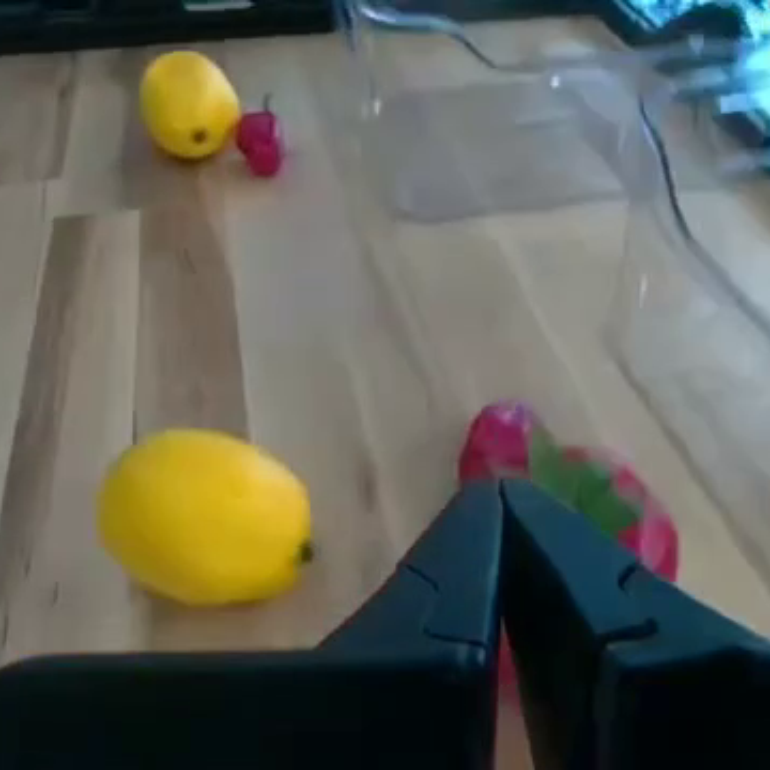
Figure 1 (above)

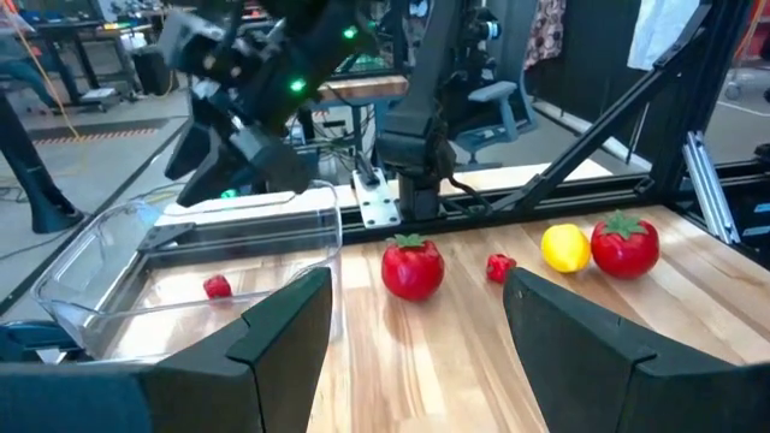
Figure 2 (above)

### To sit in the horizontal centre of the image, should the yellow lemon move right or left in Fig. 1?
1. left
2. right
2

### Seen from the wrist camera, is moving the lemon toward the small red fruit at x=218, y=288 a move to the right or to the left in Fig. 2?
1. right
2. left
2

